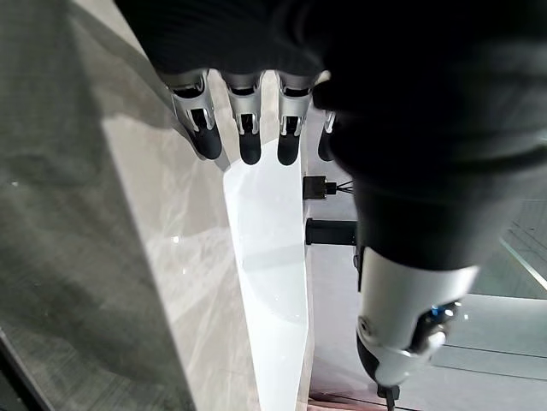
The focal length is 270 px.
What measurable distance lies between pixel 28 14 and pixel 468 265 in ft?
0.486

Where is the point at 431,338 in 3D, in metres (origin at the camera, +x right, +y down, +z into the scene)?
(0.046, 0.036, 0.081)

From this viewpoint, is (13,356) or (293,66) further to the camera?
(13,356)

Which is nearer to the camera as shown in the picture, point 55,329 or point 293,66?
point 293,66

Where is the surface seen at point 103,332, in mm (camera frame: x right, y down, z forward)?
(-84, 54, 129)

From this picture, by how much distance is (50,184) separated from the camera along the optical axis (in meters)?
0.102

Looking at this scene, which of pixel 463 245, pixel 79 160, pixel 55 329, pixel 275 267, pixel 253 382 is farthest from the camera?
pixel 275 267

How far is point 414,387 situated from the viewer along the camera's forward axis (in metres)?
0.760

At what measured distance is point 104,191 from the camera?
0.348 feet

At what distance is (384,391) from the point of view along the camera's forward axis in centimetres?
79.0

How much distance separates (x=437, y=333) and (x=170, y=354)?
12.6 cm

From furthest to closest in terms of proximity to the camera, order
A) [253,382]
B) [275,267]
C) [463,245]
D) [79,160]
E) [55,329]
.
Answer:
[275,267]
[253,382]
[55,329]
[79,160]
[463,245]

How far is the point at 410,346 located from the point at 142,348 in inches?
4.93

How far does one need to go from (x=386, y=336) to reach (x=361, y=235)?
0.035 metres

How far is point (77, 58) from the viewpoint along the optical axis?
0.092m

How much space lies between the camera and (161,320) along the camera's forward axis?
5.24 inches

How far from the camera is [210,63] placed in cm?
7.8

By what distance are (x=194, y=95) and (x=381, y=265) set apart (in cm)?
9.7

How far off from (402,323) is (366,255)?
0.024m

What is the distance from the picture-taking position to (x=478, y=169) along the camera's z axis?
0.050 metres

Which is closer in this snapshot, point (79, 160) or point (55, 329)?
point (79, 160)

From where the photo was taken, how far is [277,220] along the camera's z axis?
525mm

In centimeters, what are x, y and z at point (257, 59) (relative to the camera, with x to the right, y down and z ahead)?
(-0.5, -4.3, 7.2)
